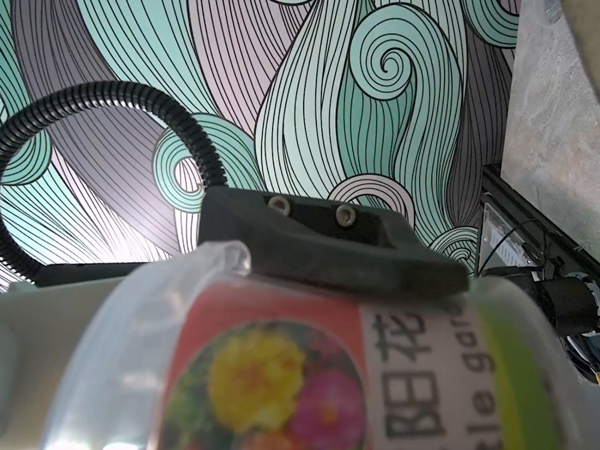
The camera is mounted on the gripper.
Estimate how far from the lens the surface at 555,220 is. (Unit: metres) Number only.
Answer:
0.491
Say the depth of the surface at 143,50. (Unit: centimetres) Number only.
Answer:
59.2
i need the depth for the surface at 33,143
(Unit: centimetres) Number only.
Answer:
66.0
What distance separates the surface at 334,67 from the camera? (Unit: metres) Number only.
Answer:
0.605
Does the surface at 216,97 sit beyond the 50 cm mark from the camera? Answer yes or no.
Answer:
yes
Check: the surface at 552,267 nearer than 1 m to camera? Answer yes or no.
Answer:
yes
